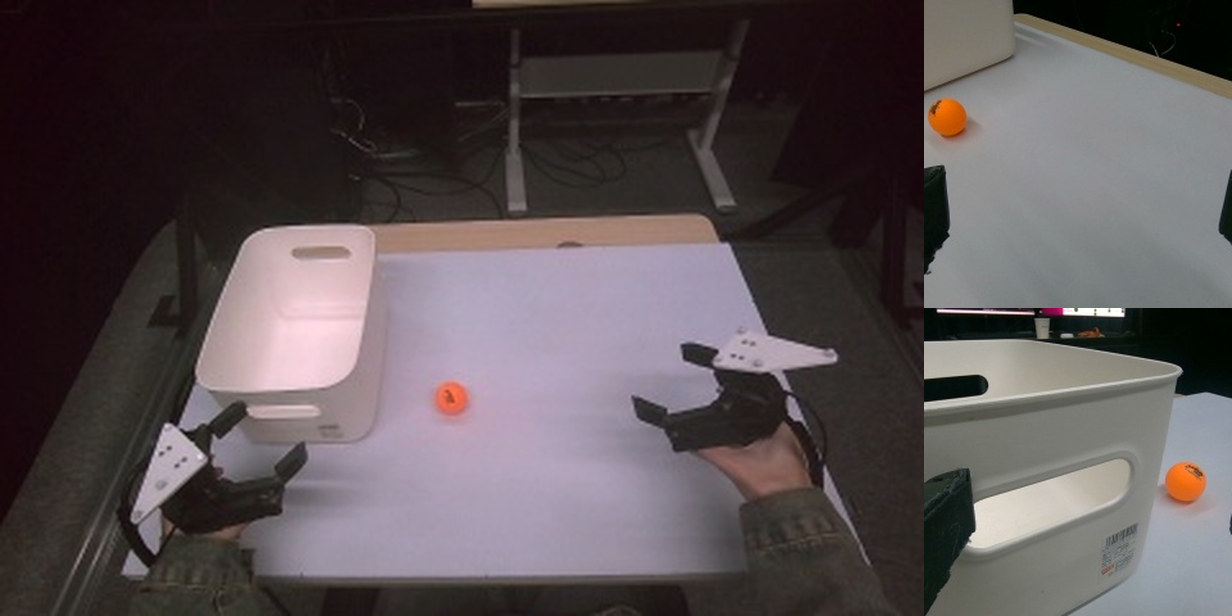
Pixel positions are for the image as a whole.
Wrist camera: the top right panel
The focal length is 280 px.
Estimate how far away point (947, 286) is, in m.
0.191
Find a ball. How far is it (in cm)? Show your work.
Position in the image: (946, 116)
Endpoints: (947, 98), (947, 136)
Size in pixels = 136 − 98 = 38 px
True size ≈ 4.1 cm
Depth = focal length × true size ÷ size in pixels = 280 × 4.1 ÷ 38 = 30.2 cm
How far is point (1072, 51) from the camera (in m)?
0.475
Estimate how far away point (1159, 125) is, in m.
0.319
